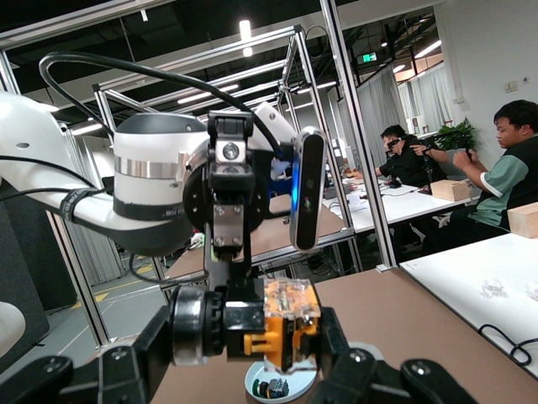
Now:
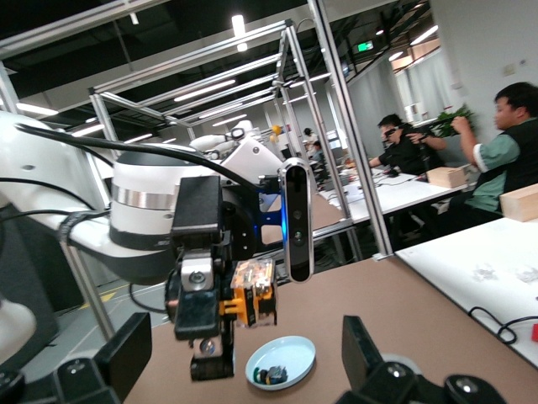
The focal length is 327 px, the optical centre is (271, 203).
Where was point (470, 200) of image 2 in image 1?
[473, 214]
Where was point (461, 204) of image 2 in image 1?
[464, 217]
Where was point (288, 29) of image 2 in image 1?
[297, 34]
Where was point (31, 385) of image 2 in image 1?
on the gripper
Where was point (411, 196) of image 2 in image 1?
[414, 207]
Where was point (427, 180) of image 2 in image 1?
[430, 192]
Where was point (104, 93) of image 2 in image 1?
[109, 90]
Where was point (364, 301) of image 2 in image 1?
[368, 314]
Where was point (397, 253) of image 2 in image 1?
[401, 265]
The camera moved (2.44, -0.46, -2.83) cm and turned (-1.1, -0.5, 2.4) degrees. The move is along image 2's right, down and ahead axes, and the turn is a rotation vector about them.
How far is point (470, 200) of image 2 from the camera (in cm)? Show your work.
Same point in image 1: (473, 214)
Lens distortion: small
Without the rotation = (473, 214) rotated by (1.1, 0.5, -2.4) degrees = (477, 199)
Disparity in x = 477 - 470 = 7 px, too small to triangulate
Estimated depth ≈ 198.0 cm
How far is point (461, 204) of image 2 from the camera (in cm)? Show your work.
Same point in image 1: (464, 217)
Lens distortion: small
Without the rotation = (464, 217) rotated by (1.1, 0.5, -2.4) degrees = (468, 203)
Disparity in x = 468 - 461 = 7 px, too small to triangulate
Estimated depth ≈ 206.0 cm
